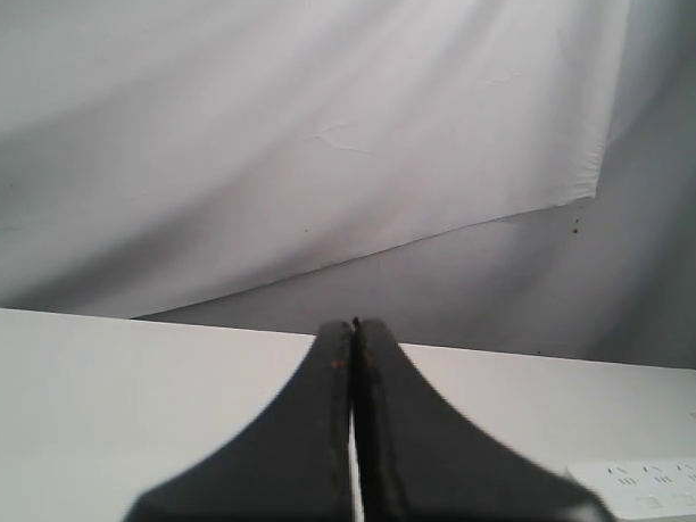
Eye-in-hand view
Compare the depth of the spot at (x=573, y=403) and the spot at (x=229, y=101). Which is farther?
spot at (x=229, y=101)
How far is the spot at (x=94, y=85) from me, looking through this camera, in mm? Leave out the unit.
752
Which one is closer to the lens, the spot at (x=420, y=292) or the spot at (x=8, y=68), in this image?
spot at (x=8, y=68)
